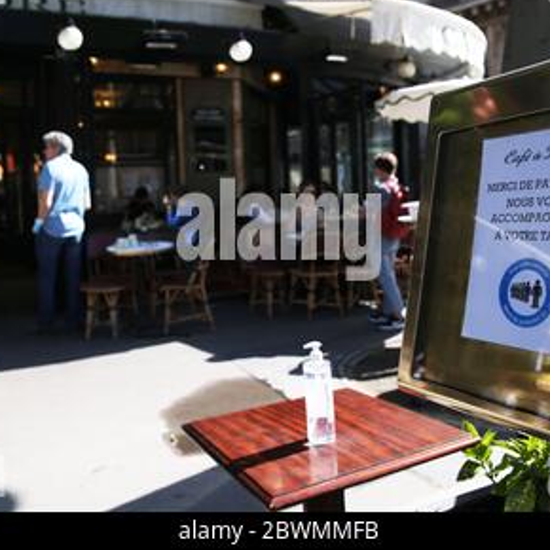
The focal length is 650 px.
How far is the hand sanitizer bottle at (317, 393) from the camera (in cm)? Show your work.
Edge pixels: (315, 341), (321, 446)
Physical size ≈ 30.6 cm
Apparent size = √((321 − 315)² + (446 − 341)²) = 105 px
Depth = focal length × physical size / apparent size = 650 × 30.6 / 105 = 189.4 cm
